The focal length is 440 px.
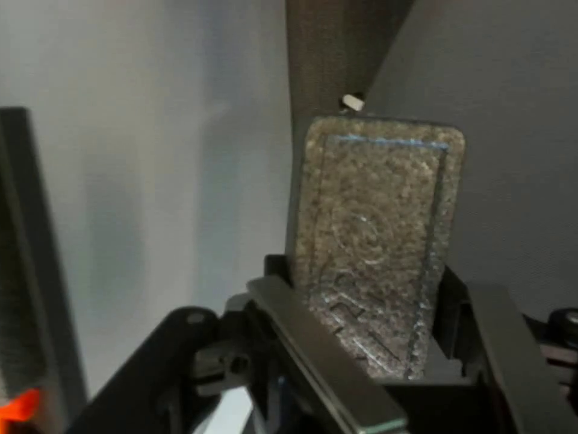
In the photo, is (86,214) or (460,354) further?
(86,214)

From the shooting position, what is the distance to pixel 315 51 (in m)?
1.07

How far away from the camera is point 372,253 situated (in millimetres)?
142

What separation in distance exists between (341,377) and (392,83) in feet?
0.81

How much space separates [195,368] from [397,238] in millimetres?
74

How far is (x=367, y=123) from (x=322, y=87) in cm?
99.8

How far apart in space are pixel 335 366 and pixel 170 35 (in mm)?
469

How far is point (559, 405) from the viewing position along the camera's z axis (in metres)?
0.08

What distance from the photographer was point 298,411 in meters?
0.10

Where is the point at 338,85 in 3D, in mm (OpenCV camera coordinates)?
(118, -320, 1081)

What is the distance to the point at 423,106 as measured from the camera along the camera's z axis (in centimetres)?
29.0

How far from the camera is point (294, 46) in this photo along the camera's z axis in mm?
1076

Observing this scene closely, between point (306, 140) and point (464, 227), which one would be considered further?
point (464, 227)

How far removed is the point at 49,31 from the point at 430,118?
0.881ft

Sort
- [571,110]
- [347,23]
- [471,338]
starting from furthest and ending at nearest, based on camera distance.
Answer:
[347,23] → [571,110] → [471,338]

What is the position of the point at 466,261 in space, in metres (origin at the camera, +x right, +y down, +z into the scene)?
(0.119, 0.030, 0.301)

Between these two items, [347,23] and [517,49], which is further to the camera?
[347,23]

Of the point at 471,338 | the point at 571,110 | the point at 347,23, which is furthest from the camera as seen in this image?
the point at 347,23

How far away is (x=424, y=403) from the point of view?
8.6 centimetres

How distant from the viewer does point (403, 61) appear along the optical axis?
0.29 meters

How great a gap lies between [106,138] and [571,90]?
334 millimetres

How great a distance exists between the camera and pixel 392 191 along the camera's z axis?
0.14 meters

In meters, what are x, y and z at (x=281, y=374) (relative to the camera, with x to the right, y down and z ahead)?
(-0.002, 0.036, 0.100)
